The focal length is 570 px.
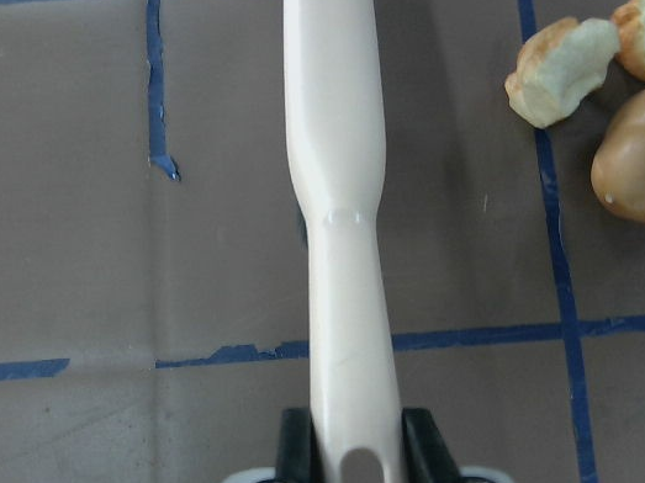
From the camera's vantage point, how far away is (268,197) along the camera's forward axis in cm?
35.5

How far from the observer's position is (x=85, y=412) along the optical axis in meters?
0.336

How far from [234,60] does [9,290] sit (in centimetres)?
19.9

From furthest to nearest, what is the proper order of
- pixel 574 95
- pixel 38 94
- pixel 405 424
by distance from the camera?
pixel 38 94, pixel 574 95, pixel 405 424

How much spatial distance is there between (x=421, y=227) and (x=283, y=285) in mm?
92

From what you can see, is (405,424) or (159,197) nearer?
(405,424)

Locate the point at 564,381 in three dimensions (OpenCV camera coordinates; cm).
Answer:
(14.4, 8.3, 34.3)

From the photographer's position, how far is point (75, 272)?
0.347 metres

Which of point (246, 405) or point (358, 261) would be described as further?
point (246, 405)

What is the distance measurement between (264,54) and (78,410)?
0.811 feet

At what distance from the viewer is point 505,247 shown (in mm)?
353

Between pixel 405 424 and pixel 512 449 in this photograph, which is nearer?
pixel 405 424

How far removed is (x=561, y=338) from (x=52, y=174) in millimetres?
328

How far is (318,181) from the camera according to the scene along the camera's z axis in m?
0.188

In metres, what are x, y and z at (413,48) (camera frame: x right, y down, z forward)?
(0.059, -0.124, 0.369)

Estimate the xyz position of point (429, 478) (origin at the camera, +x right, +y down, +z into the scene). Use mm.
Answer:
(23, 51, 124)

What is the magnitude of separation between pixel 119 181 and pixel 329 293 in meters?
0.233

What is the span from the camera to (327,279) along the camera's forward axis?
0.170m

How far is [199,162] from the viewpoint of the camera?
35.7 cm

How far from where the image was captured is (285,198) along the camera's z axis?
1.165 feet

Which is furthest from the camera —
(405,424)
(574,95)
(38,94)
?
(38,94)

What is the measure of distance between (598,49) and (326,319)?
262mm

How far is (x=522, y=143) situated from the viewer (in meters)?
0.362
